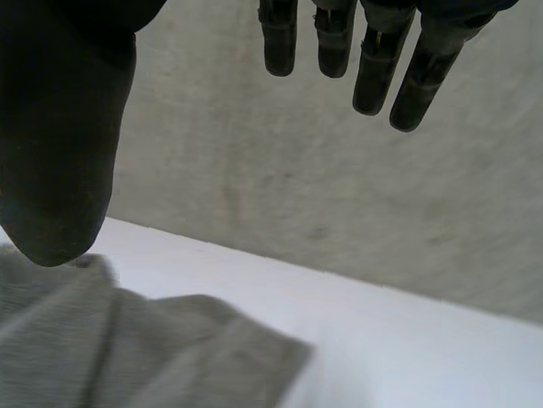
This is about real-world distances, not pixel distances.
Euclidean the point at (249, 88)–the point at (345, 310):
424 millimetres
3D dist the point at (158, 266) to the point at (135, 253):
58 millimetres
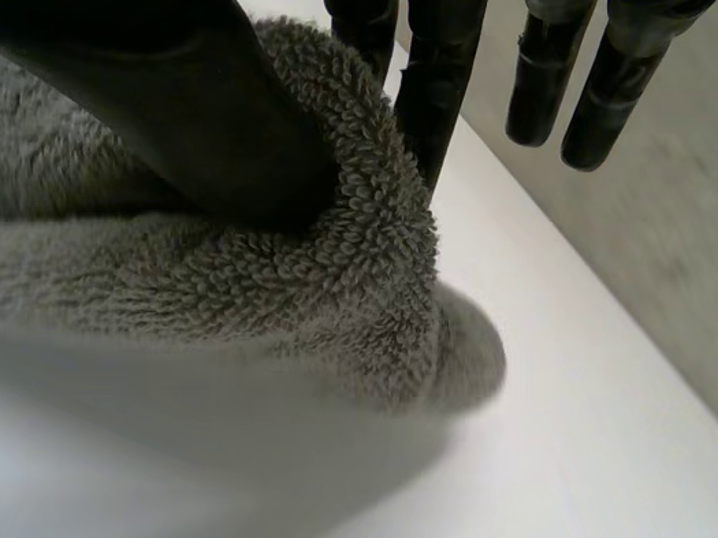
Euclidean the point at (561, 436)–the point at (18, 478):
374 millimetres
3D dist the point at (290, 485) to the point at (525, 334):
288 millimetres
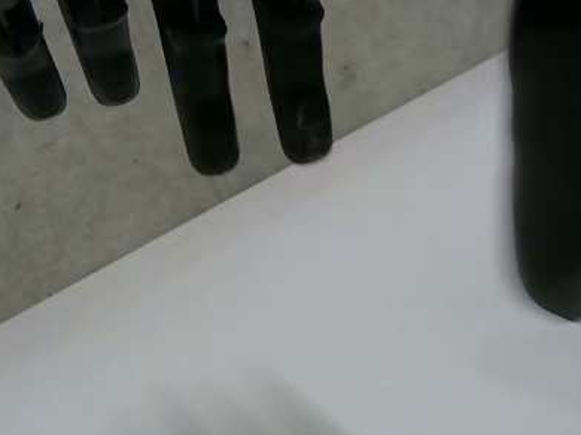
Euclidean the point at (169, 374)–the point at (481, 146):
383 millimetres
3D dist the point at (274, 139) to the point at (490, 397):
494 millimetres
